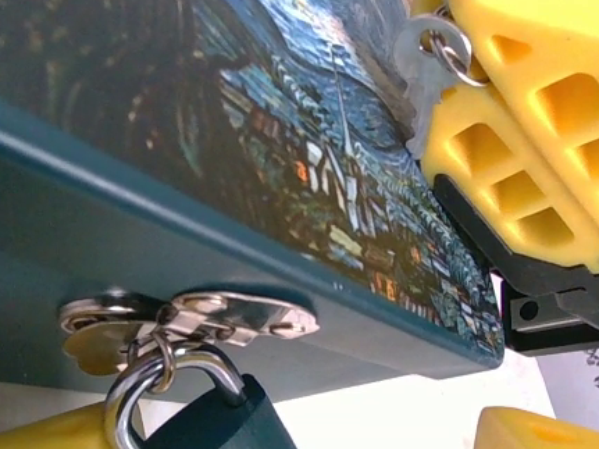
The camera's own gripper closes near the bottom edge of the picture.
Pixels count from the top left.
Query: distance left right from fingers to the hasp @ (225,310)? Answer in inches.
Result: 0.4 inches left
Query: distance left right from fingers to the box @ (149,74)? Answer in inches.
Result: 0.6 inches left
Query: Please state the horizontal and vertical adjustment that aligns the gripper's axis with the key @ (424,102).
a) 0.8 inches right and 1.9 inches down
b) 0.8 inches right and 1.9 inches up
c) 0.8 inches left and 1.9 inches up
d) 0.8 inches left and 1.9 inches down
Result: b
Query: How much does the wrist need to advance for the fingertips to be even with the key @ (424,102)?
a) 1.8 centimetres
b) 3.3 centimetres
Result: b
